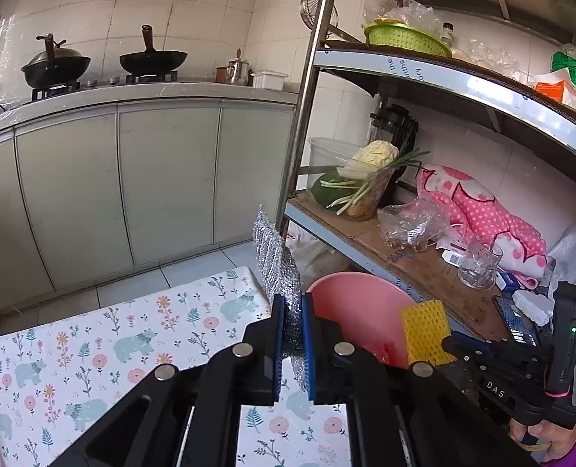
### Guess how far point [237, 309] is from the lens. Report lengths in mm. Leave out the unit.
355

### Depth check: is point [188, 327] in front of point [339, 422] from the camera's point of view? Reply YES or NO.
NO

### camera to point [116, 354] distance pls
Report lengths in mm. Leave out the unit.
241

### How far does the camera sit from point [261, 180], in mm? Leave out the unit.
1172

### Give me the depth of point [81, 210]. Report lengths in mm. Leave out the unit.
670

